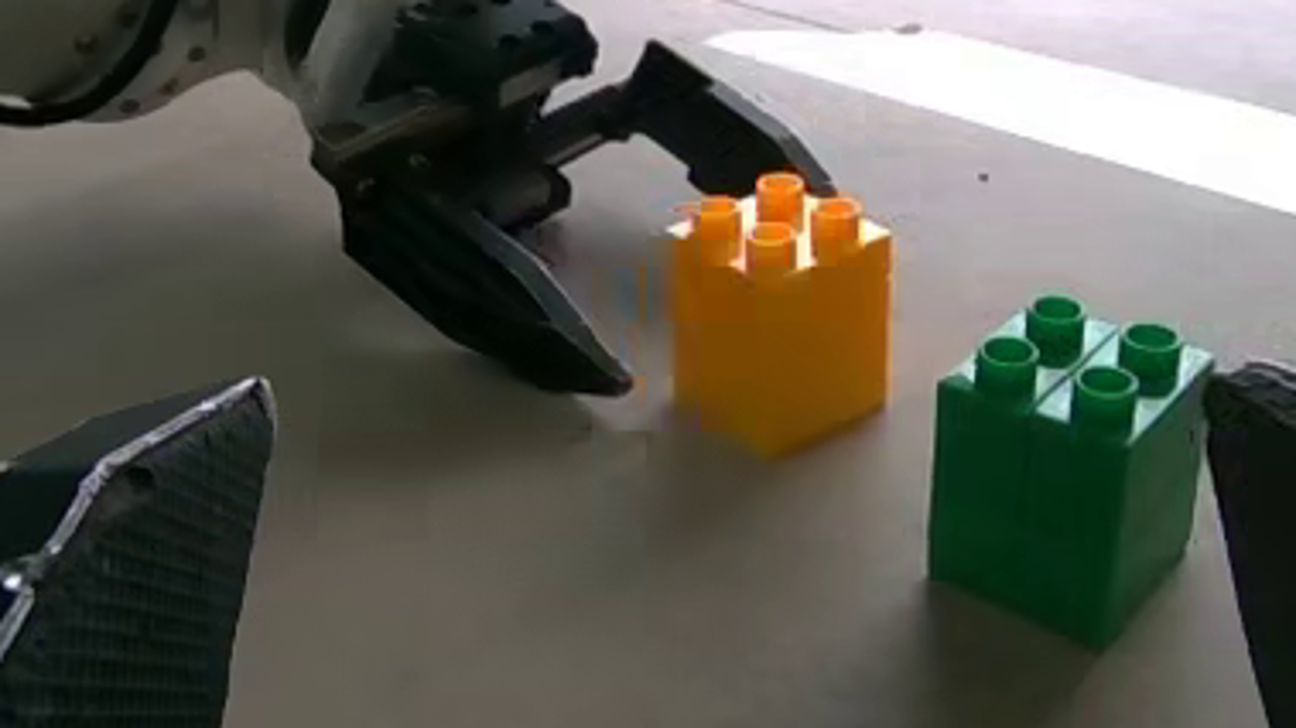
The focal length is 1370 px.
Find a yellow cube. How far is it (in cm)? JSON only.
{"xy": [777, 275], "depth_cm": 24.2}
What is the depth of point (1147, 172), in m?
0.352
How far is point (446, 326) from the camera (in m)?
0.289
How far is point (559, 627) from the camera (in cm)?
21.7
